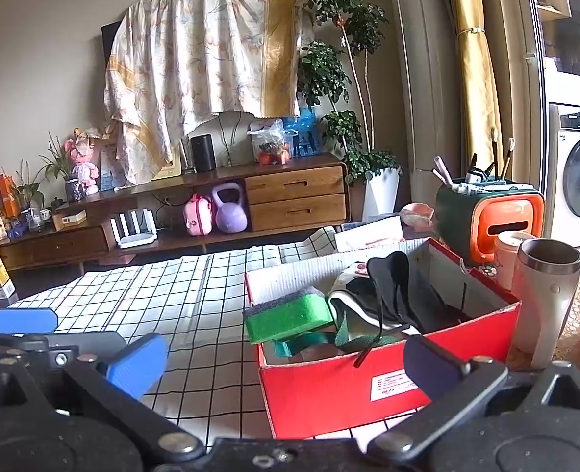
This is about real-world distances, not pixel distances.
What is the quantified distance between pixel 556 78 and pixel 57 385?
2.02 metres

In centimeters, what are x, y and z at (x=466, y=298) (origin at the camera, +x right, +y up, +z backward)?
(21.8, -7.6, -40.8)

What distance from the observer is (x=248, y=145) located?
2041 millimetres

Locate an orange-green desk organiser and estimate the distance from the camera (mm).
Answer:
(491,217), 547 mm

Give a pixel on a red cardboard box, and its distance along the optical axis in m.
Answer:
(344, 384), 0.297 m

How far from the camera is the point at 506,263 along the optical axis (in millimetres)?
497

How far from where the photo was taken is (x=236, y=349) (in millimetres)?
474

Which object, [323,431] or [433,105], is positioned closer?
[323,431]

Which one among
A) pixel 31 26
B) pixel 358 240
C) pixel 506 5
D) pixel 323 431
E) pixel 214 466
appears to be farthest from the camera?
pixel 31 26

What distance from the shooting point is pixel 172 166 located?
6.386 ft

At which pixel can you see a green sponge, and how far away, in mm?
(288,318), 289 mm

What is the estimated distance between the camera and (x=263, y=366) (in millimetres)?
290

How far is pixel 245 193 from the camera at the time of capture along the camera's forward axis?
70.95 inches

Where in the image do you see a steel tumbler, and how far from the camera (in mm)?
(545,300), 314 mm

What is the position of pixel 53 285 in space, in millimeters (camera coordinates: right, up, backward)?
(-1437, -287, -1874)

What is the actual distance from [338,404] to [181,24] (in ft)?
6.46

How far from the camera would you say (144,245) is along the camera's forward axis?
189.8 centimetres

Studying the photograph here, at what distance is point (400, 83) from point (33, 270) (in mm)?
2533

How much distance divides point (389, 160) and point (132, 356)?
1.82 meters

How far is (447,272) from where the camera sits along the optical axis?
448 millimetres

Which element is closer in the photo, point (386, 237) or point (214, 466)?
point (214, 466)
